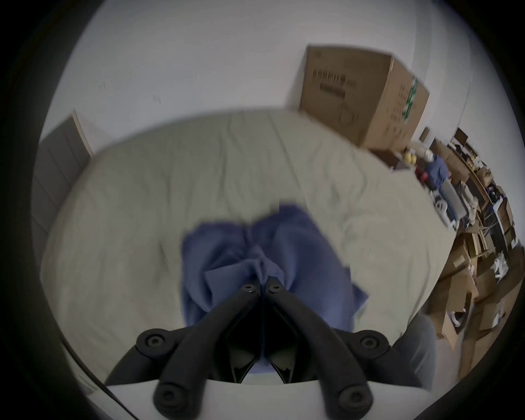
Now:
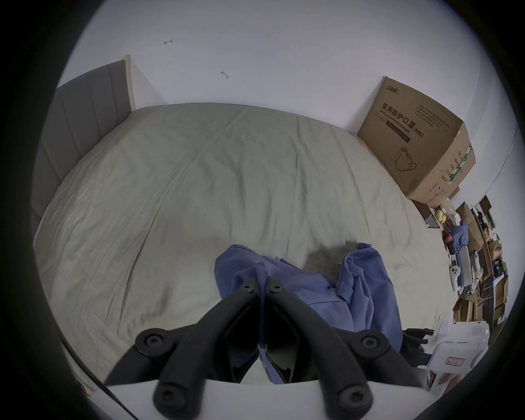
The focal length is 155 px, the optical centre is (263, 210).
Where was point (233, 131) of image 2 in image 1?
[168, 146]
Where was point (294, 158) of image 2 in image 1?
[219, 150]
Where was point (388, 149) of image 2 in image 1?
[328, 110]
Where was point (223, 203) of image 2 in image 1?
[156, 206]
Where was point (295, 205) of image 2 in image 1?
[214, 189]
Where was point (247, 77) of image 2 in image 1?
[177, 94]
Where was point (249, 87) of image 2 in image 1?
[181, 102]
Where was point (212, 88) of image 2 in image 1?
[151, 114]
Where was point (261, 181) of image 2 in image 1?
[186, 179]
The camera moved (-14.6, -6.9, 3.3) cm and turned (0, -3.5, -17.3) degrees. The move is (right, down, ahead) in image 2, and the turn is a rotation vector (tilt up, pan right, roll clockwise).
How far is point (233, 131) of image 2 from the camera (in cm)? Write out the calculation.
Same point in image 1: (168, 146)
Lens distortion: too large to triangulate
Depth by eye ≈ 49.4 cm
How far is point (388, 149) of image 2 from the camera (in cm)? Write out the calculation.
Same point in image 1: (328, 110)
Lens distortion: too large to triangulate
Depth by eye ≈ 62.6 cm
